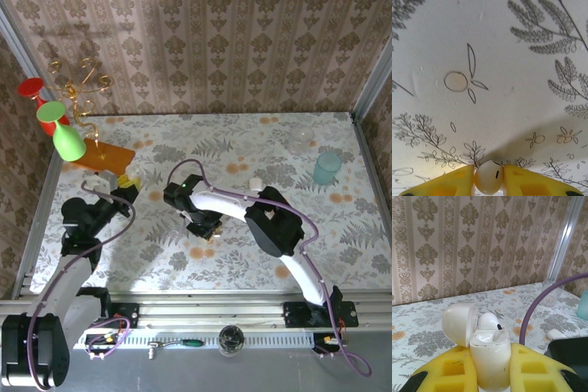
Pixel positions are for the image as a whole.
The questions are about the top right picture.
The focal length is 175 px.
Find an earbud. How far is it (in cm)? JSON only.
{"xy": [486, 180], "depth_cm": 8.5}
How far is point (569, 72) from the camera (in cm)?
6.7
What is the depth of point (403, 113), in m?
0.07
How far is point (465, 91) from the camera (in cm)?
6.4
